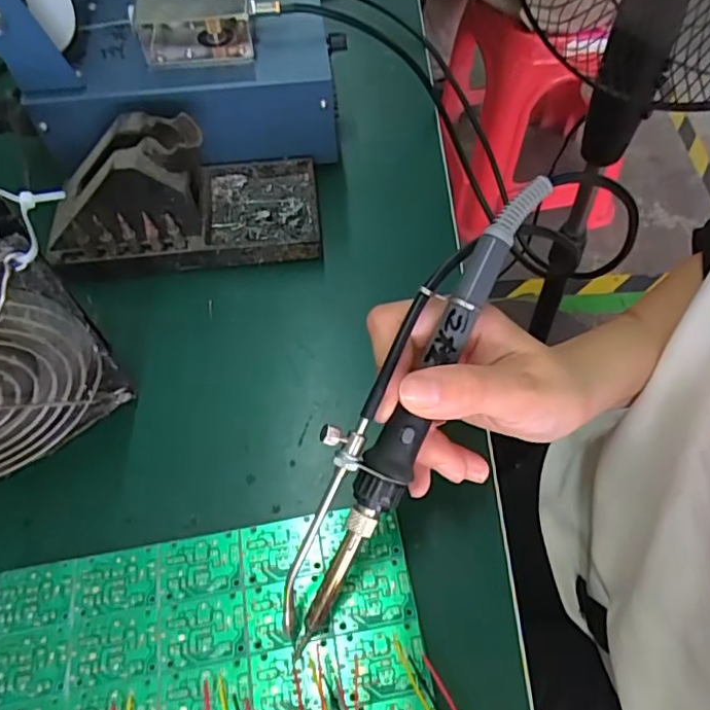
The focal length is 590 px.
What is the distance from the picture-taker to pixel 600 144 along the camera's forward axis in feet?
2.175

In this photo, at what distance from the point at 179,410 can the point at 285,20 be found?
248mm

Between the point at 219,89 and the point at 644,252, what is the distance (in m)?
1.234

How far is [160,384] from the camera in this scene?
1.054 ft

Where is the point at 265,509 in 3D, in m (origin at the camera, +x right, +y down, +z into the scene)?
(-0.042, 0.074, 0.286)

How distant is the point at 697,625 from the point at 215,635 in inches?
8.21

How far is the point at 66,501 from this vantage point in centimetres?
29.0

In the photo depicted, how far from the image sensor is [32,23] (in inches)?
12.34

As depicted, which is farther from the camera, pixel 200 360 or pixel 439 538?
pixel 200 360

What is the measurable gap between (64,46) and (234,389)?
228mm

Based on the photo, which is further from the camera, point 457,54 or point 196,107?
point 457,54

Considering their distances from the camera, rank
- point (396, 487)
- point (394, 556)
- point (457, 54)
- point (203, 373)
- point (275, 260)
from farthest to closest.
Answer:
1. point (457, 54)
2. point (275, 260)
3. point (203, 373)
4. point (394, 556)
5. point (396, 487)

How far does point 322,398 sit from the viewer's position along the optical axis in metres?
0.313

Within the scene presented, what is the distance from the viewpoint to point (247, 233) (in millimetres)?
370

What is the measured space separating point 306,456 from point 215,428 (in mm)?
50

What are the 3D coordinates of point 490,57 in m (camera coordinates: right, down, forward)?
(0.253, -0.558, 1.094)

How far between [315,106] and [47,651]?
1.026 ft

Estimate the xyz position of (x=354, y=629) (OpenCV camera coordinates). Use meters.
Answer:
(0.000, 0.113, 0.246)

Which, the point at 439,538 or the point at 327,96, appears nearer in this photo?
the point at 439,538

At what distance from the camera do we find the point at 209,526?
0.927 ft

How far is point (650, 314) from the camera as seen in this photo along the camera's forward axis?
33.2cm

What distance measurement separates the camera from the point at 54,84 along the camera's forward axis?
0.338 metres

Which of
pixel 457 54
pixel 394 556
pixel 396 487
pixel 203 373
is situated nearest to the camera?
pixel 396 487
